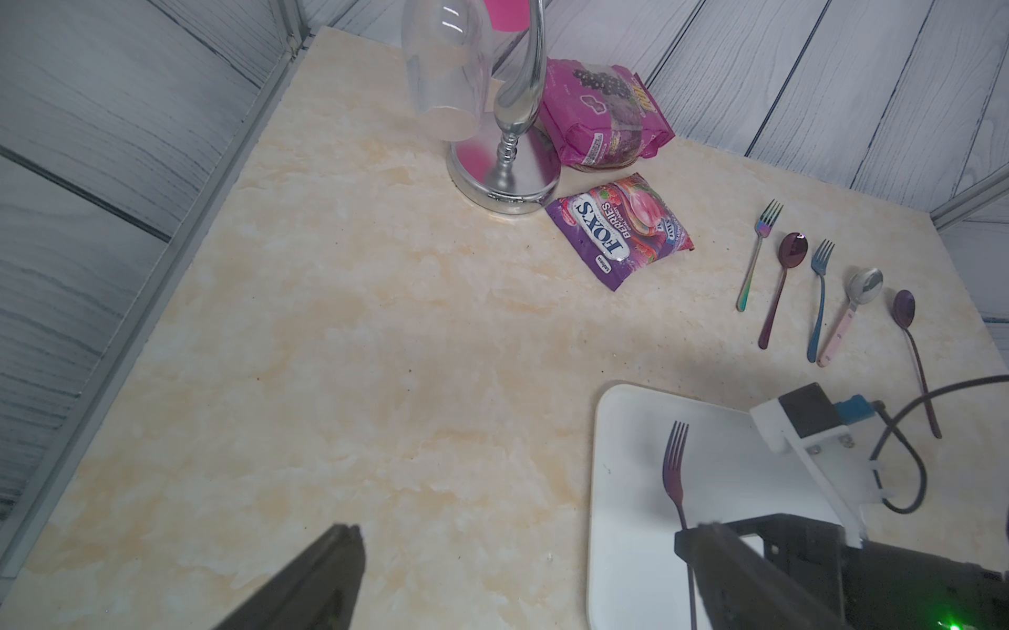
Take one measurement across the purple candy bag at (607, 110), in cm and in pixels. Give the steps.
Real size: about 13.9 cm
Edge pixels: (601, 168), (613, 66)
Apparent size = sqrt((613 - 601)^2 + (168 - 66)^2) = 103 px
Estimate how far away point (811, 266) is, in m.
0.52
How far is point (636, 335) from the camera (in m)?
0.40
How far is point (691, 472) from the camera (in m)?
0.35
